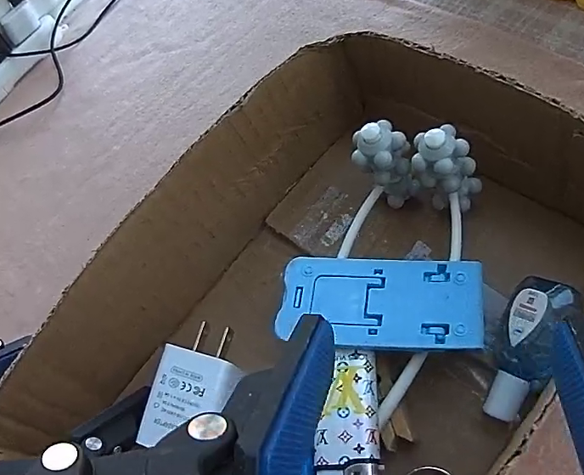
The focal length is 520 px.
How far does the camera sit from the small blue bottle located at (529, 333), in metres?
I'd say 0.172 metres.

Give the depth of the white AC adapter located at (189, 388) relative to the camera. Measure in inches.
The depth is 8.2 inches.

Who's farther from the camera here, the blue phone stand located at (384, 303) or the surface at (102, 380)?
The more distant is the surface at (102, 380).

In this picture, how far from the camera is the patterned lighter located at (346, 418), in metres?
Its depth is about 0.178 metres.

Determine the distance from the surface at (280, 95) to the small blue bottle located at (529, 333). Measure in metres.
That's roughly 0.153 metres.

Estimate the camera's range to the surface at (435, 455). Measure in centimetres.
Depth: 18.5 centimetres.

